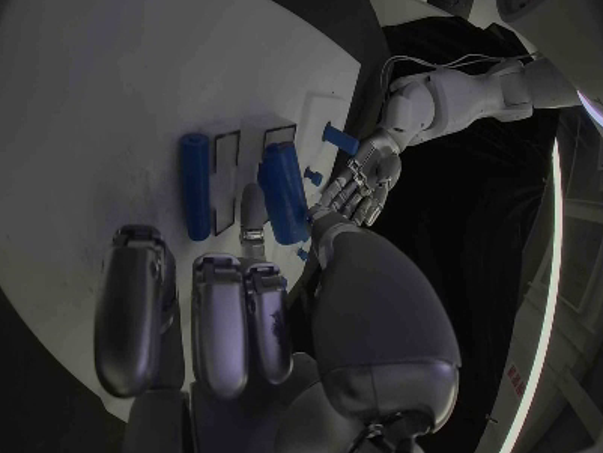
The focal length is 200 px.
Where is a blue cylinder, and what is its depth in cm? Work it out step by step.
Location: (193, 146)
Endpoints: (194, 134), (194, 240)
Size in the image = 240 - 134 = 106 px
Real size ≈ 5.0 cm
Depth = focal length * real size / size in the image = 200 * 5.0 / 106 = 9.4 cm
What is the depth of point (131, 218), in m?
0.079
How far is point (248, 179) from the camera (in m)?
0.131
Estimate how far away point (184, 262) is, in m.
0.126
